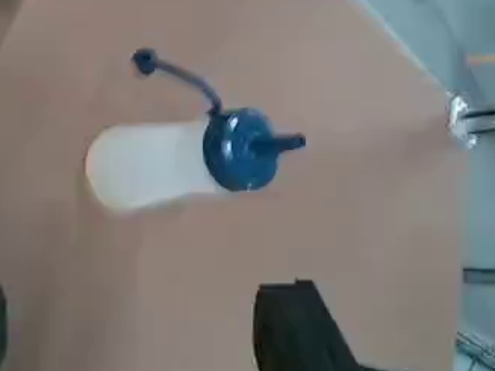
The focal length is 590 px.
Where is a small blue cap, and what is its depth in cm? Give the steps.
Pixel: (242, 146)
Edges: (206, 129), (276, 169)
Size in pixels = √((276 - 206)² + (169 - 129)²) = 81 px
Real size ≈ 5.3 cm
Depth = focal length · real size / size in pixels = 590 · 5.3 / 81 = 38.6 cm
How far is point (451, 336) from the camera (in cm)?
77.0
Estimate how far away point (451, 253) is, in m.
0.806
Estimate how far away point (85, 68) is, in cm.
49.6
